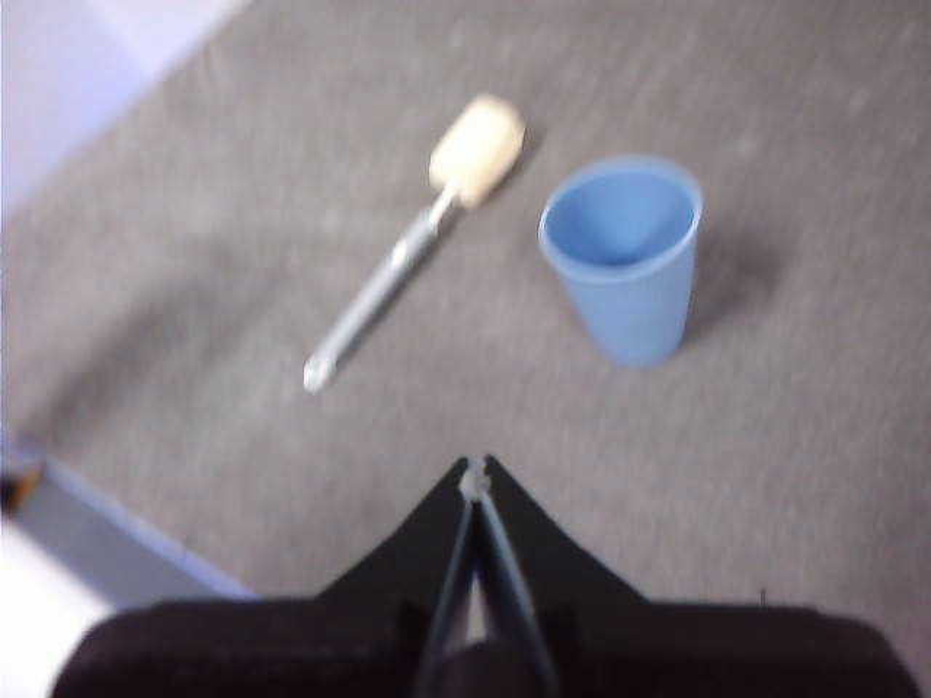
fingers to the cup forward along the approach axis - 26.4 centimetres
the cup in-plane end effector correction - right: 8.3 centimetres, up: 0.0 centimetres
